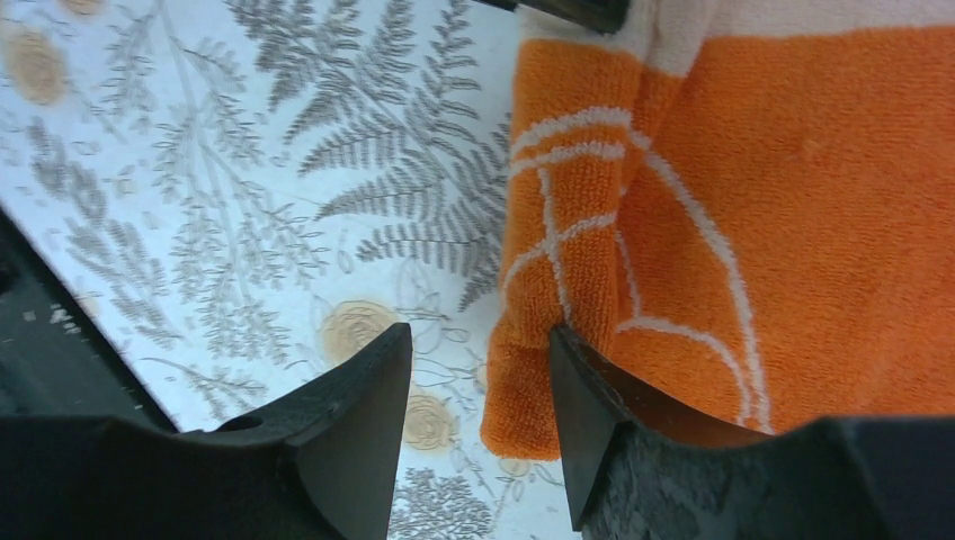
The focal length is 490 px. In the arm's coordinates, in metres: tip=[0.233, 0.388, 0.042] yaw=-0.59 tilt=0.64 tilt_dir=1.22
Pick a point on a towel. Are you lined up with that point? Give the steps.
Towel: at (731, 231)
Where the gripper would land if lowered straight down: (499, 295)
Gap right in the picture ≈ 0.078 m
Gap up in the picture ≈ 0.028 m
Picture right, in the arm's axes = (cos(yaw), sin(yaw)) = (cos(-0.59), sin(-0.59)) = (0.831, -0.556)
Picture up, in the arm's axes = (-sin(yaw), cos(yaw)) = (0.556, 0.831)
Move = gap right × picture right + gap up × picture up = 0.078 × (0.831, -0.556) + 0.028 × (0.556, 0.831) = (0.080, -0.020) m
New position = tip + move = (0.233, 0.388) + (0.080, -0.020) = (0.313, 0.368) m
Distance to move = √(0.080² + (-0.020)²) = 0.082 m
Lined up (within 0.02 m)? 0.082 ≥ 0.02, so no
